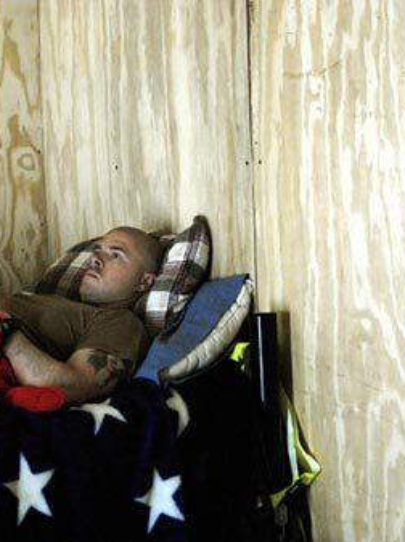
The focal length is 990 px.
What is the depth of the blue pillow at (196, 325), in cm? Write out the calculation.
Endpoints: (249, 275), (155, 382)
Physical size ≈ 34.4 cm
Size in the image = √((249 - 155)² + (382 - 275)²) = 142 px
Distance = focal length × physical size / size in the image = 990 × 34.4 / 142 = 239.8 cm
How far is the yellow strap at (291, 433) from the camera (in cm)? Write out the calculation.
Endpoints: (237, 342), (282, 504)
Physical size ≈ 39.7 cm
Size in the image = √((282 - 237)² + (504 - 342)²) = 168 px
Distance = focal length × physical size / size in the image = 990 × 39.7 / 168 = 233.9 cm
